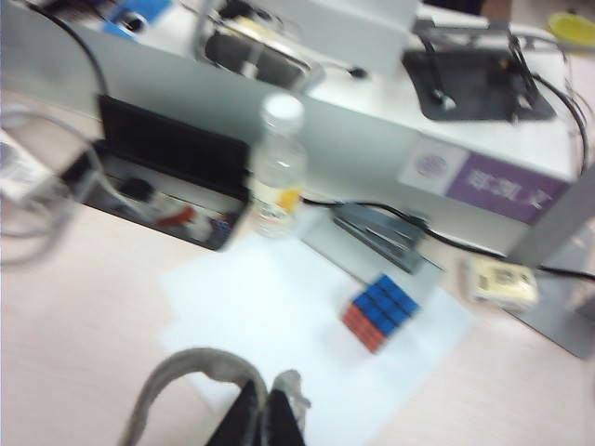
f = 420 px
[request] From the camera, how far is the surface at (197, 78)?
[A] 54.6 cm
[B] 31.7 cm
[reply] A
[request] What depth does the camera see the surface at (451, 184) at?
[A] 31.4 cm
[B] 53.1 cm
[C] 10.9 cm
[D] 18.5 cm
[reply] B
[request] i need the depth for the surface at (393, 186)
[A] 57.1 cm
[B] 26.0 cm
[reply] A
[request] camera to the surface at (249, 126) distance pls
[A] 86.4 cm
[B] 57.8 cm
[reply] B
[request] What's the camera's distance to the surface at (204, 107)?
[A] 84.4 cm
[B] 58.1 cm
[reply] B
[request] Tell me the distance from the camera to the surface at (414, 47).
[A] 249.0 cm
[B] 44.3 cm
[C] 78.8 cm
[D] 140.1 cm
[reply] C
